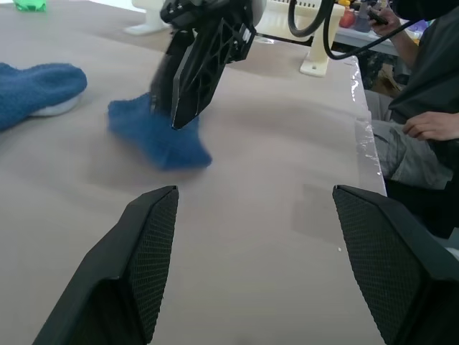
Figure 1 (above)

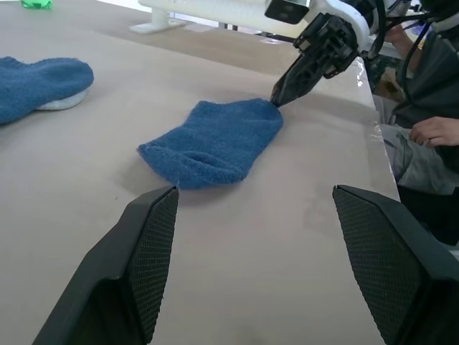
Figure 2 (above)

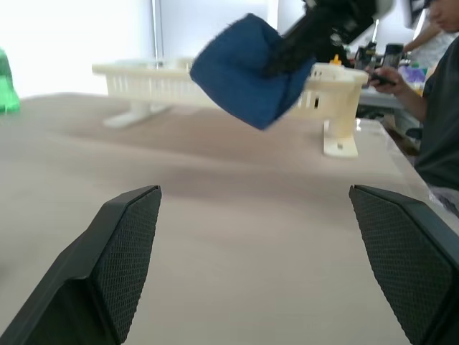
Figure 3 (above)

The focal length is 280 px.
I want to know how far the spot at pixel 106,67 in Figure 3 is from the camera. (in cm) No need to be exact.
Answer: about 38 cm
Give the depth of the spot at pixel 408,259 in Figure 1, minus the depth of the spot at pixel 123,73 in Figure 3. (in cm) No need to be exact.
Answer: -32 cm
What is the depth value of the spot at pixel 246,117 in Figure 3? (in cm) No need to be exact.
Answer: about 28 cm
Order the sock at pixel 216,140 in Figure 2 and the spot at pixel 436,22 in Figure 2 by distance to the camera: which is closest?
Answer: the sock at pixel 216,140 in Figure 2
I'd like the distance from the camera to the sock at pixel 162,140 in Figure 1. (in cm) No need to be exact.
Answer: about 20 cm
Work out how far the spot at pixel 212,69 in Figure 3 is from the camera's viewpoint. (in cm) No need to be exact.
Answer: about 26 cm
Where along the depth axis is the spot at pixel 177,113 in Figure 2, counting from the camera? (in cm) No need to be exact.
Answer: about 30 cm
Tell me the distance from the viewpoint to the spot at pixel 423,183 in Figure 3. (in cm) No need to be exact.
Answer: about 33 cm
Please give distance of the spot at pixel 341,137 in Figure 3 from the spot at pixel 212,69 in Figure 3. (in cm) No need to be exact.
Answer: about 27 cm
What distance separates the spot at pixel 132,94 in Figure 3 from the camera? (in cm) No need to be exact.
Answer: about 40 cm
